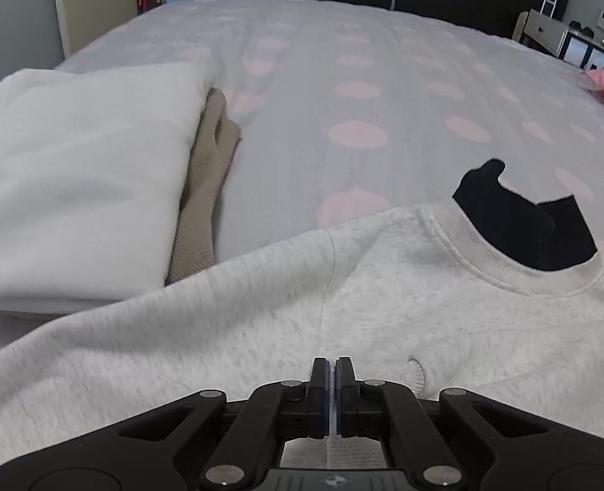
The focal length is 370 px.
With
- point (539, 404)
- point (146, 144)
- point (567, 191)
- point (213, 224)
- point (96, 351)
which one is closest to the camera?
point (539, 404)

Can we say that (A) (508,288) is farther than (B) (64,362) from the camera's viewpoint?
Yes

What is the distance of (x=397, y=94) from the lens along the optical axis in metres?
0.51

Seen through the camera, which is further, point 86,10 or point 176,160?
point 86,10

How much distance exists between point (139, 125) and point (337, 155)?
0.21 m

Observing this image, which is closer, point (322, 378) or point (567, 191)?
point (322, 378)

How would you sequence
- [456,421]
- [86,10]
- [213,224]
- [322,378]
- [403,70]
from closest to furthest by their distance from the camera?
[456,421] < [322,378] < [213,224] < [403,70] < [86,10]

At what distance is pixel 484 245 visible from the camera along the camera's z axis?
25.8 cm

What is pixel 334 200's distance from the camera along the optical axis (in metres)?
0.33

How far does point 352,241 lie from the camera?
0.25 metres

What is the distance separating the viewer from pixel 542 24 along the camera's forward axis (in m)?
1.23

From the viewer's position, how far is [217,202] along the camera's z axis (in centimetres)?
32.0

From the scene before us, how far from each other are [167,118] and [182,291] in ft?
0.49

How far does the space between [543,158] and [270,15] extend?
2.457 ft

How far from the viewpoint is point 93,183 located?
0.20 meters

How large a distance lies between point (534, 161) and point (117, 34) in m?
0.98

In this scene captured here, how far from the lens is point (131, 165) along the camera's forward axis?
22.2 cm

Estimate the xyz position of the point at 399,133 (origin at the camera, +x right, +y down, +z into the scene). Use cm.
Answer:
(11.6, -13.9, 42.9)

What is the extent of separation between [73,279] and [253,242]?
0.475ft

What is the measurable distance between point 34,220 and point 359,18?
959 millimetres

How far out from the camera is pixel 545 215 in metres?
0.26

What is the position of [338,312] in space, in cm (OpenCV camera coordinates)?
(2.4, 4.4, 24.0)

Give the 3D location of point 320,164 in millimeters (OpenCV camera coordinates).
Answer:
(17, -81, 367)
